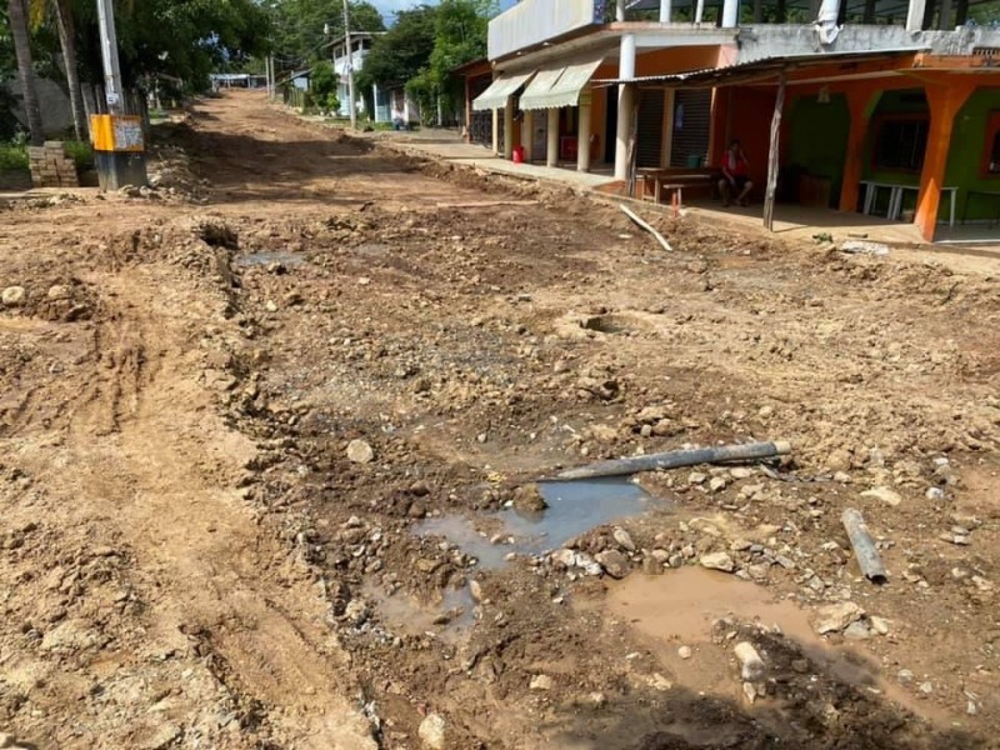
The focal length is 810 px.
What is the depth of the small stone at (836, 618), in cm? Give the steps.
Endpoints: (814, 623), (864, 610)
Physical size: about 26.1 cm
Size in the image = sqrt((864 - 814)^2 + (623 - 610)^2) = 52 px
Depth = focal length * physical size / size in the image = 810 * 26.1 / 52 = 406.6 cm
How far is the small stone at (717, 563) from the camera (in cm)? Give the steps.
Endpoints: (698, 559), (736, 567)
Physical size: about 21.4 cm
Size in the image = sqrt((736 - 698)^2 + (567 - 559)^2) = 39 px
Depth = focal length * physical size / size in the image = 810 * 21.4 / 39 = 444.5 cm
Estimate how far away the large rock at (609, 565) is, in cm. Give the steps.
Endpoints: (594, 558), (627, 558)
Physical size: about 18.2 cm
Size in the image = 627 - 594 = 33 px
Depth = focal length * physical size / size in the image = 810 * 18.2 / 33 = 446.7 cm
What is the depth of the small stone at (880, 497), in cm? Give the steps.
Endpoints: (862, 491), (899, 504)
Physical size: about 25.3 cm
Size in the image = sqrt((899 - 862)^2 + (504 - 491)^2) = 39 px
Depth = focal length * physical size / size in the image = 810 * 25.3 / 39 = 525.5 cm
